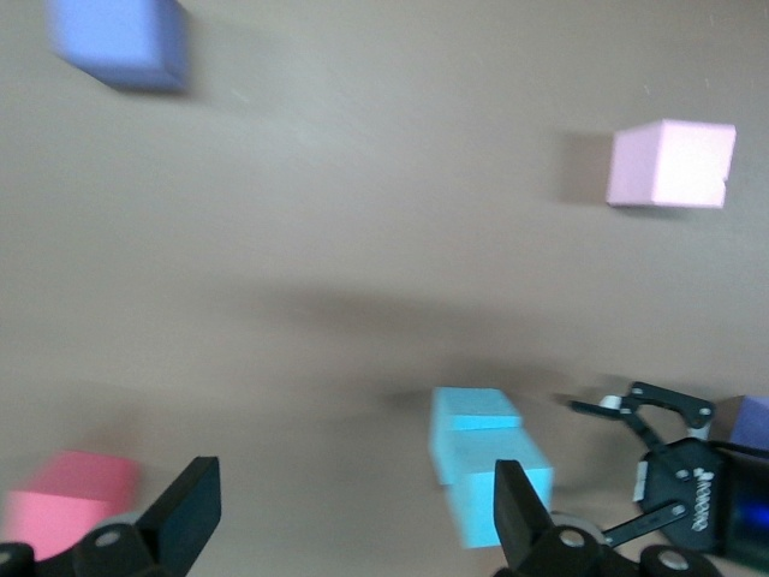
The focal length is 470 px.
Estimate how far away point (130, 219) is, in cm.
37.6
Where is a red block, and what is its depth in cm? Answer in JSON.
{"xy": [78, 489], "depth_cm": 36.2}
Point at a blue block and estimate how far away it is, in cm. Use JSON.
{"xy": [460, 409], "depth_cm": 39.2}
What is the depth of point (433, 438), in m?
0.439
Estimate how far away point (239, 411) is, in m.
0.417
